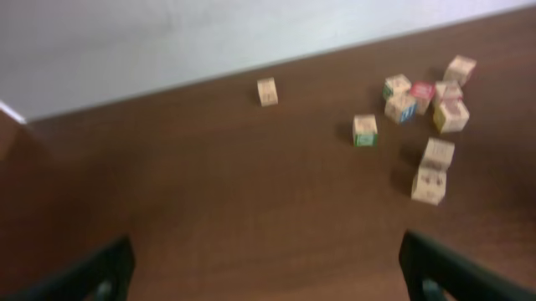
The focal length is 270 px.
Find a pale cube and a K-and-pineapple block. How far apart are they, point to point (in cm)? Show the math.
Pale cube: at (265, 84), depth ~ 48.7 cm
K-and-pineapple block: at (397, 86), depth ~ 42.5 cm
Difference across the image ~ 21.0 cm
Depth difference = 48.7 - 42.5 = 6.2 cm
Straight-line distance = sqrt(difference across the image**2 + depth difference**2) = sqrt(21.0**2 + 6.2**2) = 21.9 cm
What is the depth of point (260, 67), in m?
0.571
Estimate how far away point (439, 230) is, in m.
0.318
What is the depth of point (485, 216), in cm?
31.7
